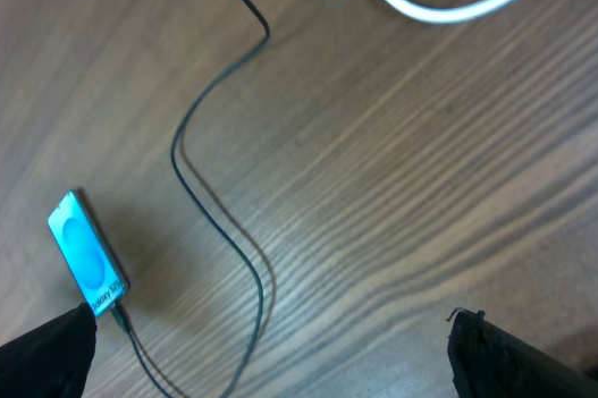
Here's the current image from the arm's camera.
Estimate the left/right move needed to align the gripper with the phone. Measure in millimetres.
219 millimetres to the left
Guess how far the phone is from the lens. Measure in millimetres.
Around 431 millimetres
